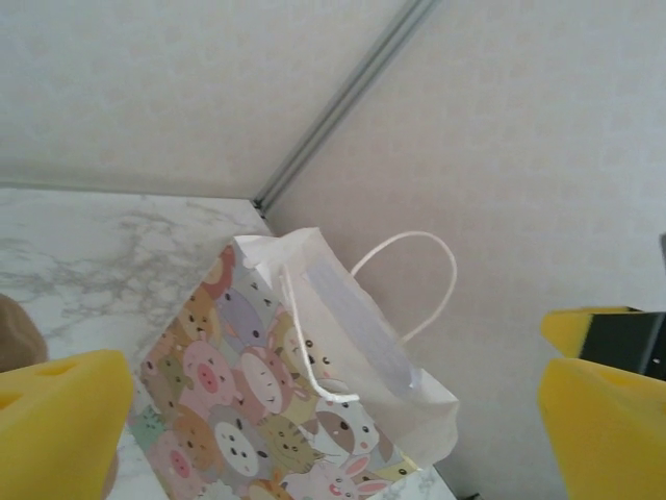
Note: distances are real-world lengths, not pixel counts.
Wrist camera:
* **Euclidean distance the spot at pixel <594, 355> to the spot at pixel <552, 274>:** 17.1 inches.
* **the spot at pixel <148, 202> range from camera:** 26.5 inches.
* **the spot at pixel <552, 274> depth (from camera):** 25.4 inches.
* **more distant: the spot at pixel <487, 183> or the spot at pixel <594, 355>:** The spot at pixel <487, 183>.
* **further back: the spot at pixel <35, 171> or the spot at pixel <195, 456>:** The spot at pixel <35, 171>.
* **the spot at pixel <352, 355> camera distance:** 15.8 inches.
